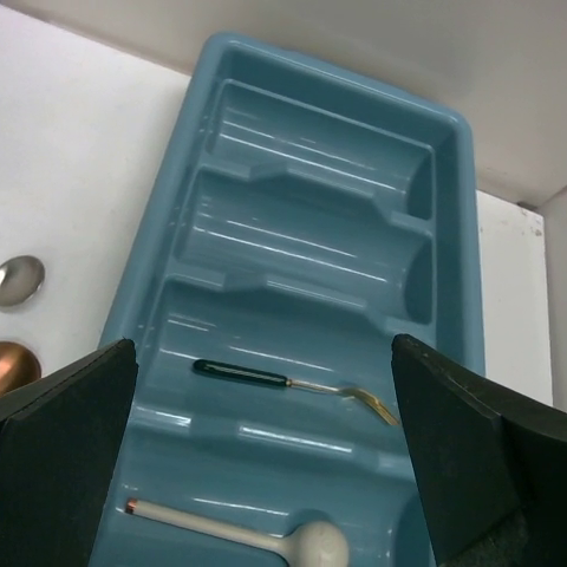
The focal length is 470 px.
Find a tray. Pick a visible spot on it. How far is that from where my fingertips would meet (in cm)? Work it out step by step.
Where the fingertips would meet: pixel (263, 347), depth ≈ 14.9 cm
Tray: pixel (267, 474), depth ≈ 37.1 cm
Forward = object depth - fingertip depth = 37.1 - 14.9 = 22.2 cm
Right of the fingertips ≈ -0.5 cm
Down from the fingertips ≈ 13.0 cm
Distance = √(forward² + right² + down²) = √(22.2² + (-0.5)² + 13.0²) = 25.7 cm
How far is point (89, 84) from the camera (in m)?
0.51
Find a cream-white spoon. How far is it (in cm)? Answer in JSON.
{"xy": [317, 547], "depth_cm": 35.0}
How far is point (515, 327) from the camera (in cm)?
53.0
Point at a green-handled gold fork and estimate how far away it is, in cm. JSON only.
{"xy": [289, 383], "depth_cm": 41.8}
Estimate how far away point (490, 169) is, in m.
0.60
